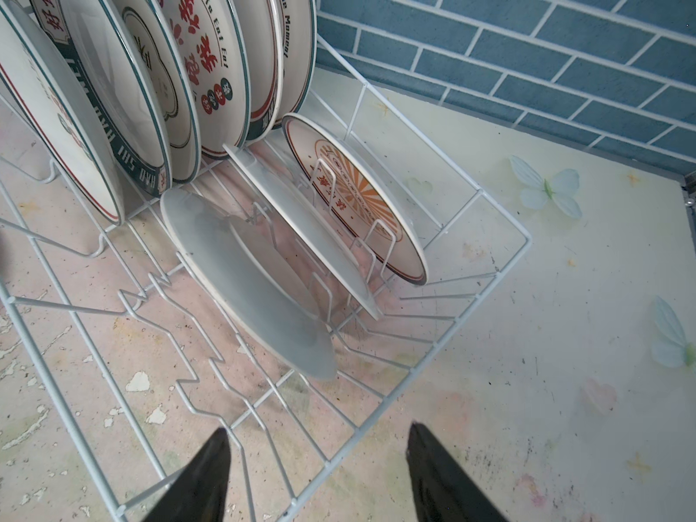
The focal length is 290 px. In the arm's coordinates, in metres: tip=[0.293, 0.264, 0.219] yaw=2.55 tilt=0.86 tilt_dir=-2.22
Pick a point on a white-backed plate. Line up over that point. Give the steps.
White-backed plate: pixel (313, 138)
Going straight down, the gripper lands at: (296, 416)
Offset right in the image ≈ 0.007 m
Offset up in the image ≈ 0.197 m
Image right, in the arm's axes = (cos(yaw), sin(yaw)) = (cos(2.55), sin(2.55)) = (-0.830, 0.558)
Image up, in the arm's axes = (-sin(yaw), cos(yaw)) = (-0.558, -0.830)
Move = offset right × image right + offset up × image up = 0.007 × (-0.830, 0.558) + 0.197 × (-0.558, -0.830) = (-0.116, -0.160) m
Goal = tip + move = (0.293, 0.264) + (-0.116, -0.160) = (0.177, 0.104) m
Distance to move = √((-0.116)² + (-0.160)²) = 0.198 m
Lined up to begin with (within 0.02 m)? 0.198 ≥ 0.02, so no
